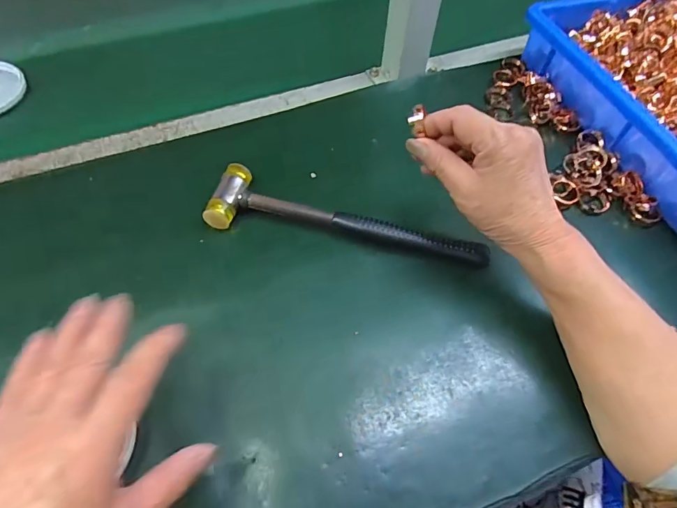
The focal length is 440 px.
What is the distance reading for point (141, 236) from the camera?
14.84 inches

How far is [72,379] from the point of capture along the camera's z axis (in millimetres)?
222

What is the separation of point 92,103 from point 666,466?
0.69 meters

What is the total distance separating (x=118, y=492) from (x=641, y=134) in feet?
1.54

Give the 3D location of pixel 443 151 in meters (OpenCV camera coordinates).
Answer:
(0.077, -0.075, 0.317)

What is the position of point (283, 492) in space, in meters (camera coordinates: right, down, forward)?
(-0.035, 0.154, 0.281)

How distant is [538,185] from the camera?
0.29 meters

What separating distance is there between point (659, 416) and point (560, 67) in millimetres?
355

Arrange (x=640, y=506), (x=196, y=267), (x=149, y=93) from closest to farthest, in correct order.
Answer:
(x=640, y=506) → (x=196, y=267) → (x=149, y=93)

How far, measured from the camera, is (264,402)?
0.31 m

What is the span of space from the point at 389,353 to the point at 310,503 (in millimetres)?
113

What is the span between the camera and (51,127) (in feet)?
1.76

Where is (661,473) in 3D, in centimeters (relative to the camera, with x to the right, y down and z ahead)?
(19.8, 13.4, 26.6)

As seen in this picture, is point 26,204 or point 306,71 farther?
point 306,71

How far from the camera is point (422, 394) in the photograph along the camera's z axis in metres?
0.32

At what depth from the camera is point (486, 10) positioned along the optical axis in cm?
130.6

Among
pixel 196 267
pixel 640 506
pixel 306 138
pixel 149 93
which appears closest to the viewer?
pixel 640 506

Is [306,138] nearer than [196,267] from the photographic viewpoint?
No

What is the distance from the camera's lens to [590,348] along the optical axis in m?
0.29

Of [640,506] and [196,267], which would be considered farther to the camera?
[196,267]

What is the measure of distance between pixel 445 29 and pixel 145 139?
1264 mm

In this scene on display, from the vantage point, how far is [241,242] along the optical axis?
1.246ft

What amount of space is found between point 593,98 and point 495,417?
324 millimetres
